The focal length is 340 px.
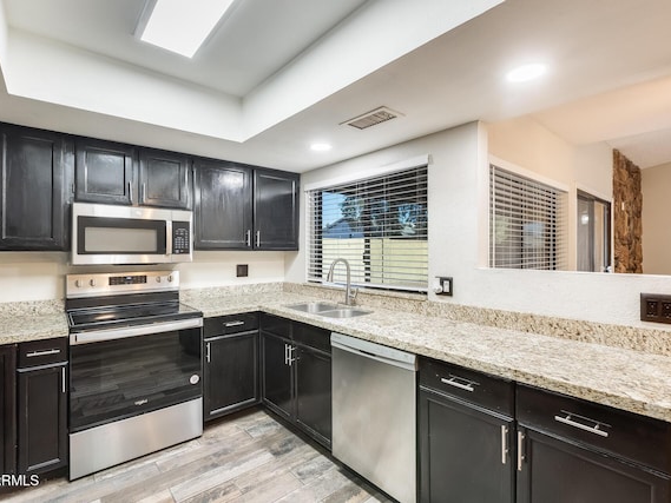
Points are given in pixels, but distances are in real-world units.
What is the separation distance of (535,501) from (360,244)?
202 cm

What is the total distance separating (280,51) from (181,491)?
2503 mm

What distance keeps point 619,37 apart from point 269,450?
9.16 feet

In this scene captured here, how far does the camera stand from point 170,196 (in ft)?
8.85

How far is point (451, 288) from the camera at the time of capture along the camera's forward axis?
7.34ft

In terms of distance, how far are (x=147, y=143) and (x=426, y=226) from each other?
213 centimetres

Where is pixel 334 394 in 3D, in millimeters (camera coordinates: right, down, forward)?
(-9, 887, 2119)

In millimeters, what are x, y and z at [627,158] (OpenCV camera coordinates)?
(3244, -1035, 3814)

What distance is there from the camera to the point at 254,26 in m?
1.68

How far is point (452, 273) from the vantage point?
2246 mm

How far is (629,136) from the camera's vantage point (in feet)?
9.88

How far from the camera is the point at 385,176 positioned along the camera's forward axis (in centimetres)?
271

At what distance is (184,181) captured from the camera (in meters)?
2.78

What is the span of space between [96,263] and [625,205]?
5.10 meters

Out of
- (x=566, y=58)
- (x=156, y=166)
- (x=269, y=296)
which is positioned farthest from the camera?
(x=269, y=296)

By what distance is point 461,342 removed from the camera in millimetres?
1700

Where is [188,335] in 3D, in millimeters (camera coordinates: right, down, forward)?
(-1056, 598, 2426)

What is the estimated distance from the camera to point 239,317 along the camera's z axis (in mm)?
2700

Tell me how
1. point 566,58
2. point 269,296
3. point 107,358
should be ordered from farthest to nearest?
point 269,296
point 107,358
point 566,58

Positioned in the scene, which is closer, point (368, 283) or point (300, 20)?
point (300, 20)

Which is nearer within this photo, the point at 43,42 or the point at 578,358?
the point at 578,358

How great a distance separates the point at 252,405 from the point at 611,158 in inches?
169

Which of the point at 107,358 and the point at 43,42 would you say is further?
the point at 107,358
